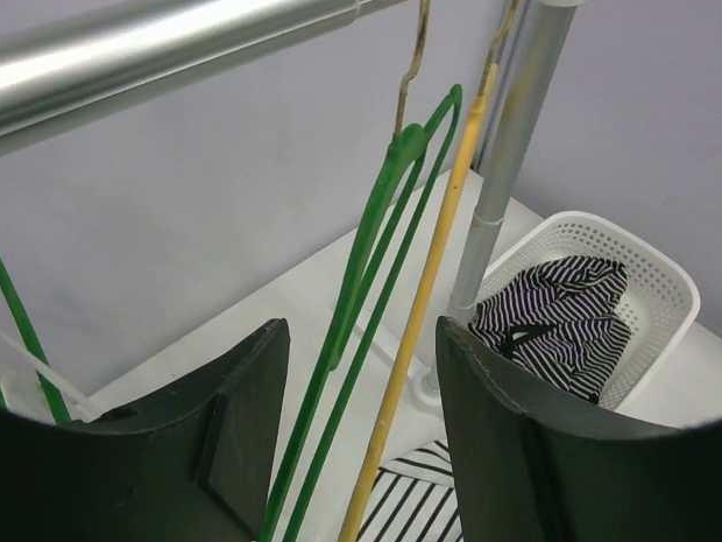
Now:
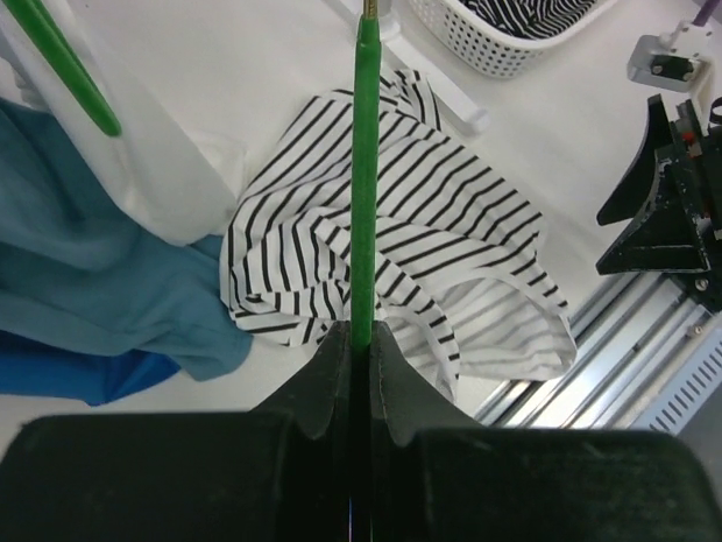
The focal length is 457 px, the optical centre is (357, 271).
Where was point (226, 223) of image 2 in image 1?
out of view
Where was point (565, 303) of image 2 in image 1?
out of view
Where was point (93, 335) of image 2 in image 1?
out of view
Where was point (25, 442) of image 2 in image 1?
on the gripper
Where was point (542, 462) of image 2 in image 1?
on the gripper
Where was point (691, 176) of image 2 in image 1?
out of view
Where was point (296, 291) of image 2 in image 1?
out of view
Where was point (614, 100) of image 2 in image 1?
hidden
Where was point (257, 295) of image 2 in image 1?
out of view
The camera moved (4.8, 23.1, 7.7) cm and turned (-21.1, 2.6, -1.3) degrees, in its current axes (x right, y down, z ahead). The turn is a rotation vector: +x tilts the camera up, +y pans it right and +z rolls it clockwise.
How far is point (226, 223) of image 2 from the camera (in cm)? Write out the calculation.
Same point in image 1: out of view, so can't triangulate
Depth ≈ 46.9 cm
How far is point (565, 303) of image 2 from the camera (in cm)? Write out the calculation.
Same point in image 1: out of view, so can't triangulate
Depth ≈ 47.4 cm
